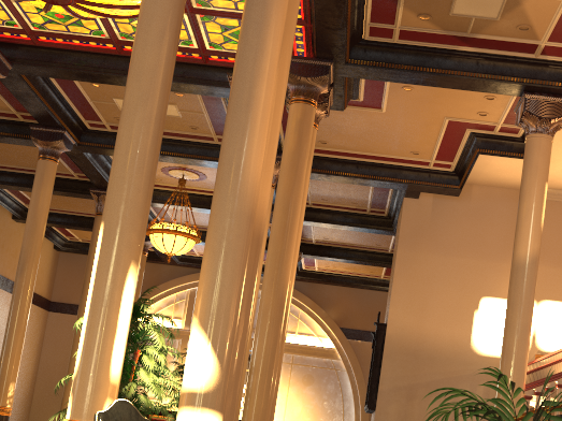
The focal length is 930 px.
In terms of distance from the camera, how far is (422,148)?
16190 mm

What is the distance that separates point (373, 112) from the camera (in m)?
14.8

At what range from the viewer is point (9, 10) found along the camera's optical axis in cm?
1293

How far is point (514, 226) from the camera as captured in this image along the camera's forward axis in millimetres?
17893

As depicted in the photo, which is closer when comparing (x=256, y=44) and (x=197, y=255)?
(x=256, y=44)

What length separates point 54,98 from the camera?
52.8 feet

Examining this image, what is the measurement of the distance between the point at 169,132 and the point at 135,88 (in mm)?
9927

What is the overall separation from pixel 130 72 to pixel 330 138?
9.04m

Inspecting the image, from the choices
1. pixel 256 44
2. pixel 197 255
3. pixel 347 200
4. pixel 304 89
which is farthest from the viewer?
pixel 197 255

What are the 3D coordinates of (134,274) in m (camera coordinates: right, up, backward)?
(-1.10, -0.50, -7.17)

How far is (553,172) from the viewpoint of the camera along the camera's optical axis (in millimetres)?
16772

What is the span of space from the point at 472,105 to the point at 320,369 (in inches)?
623

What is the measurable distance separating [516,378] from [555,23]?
4.34m

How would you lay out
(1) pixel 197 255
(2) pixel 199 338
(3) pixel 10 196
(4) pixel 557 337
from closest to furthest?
1. (2) pixel 199 338
2. (4) pixel 557 337
3. (3) pixel 10 196
4. (1) pixel 197 255

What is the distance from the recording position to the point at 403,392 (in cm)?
1721

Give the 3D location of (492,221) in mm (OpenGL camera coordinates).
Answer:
(4089, -232, -17929)

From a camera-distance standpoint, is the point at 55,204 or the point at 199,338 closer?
the point at 199,338

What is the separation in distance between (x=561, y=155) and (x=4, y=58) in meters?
9.04

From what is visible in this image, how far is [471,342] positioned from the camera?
17372 millimetres

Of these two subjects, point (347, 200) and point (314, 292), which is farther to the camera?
point (314, 292)

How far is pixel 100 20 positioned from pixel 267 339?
4.92 metres

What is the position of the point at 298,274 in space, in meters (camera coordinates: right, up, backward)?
(0.59, -1.98, -28.50)

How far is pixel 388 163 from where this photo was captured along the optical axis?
1716 cm
